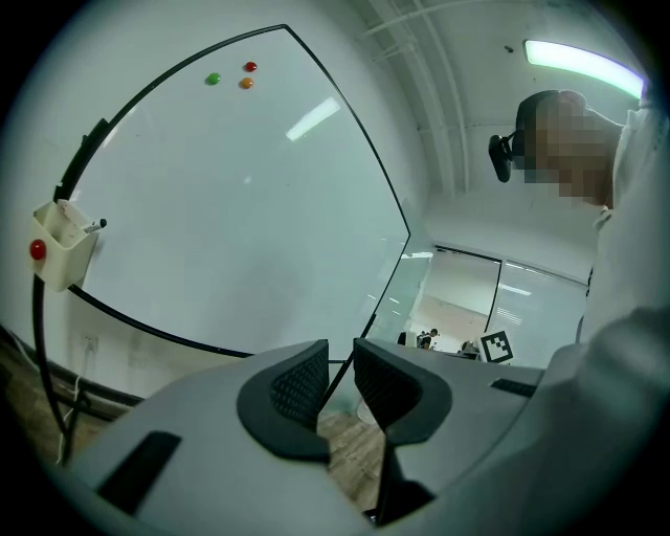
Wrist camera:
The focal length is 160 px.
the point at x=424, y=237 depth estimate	174 cm
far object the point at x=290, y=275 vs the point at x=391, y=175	The point at x=391, y=175
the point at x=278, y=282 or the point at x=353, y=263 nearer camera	The point at x=278, y=282
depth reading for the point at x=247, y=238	35 cm
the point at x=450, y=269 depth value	327 cm
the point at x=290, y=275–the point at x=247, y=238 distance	16 cm
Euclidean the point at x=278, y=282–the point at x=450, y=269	403 cm
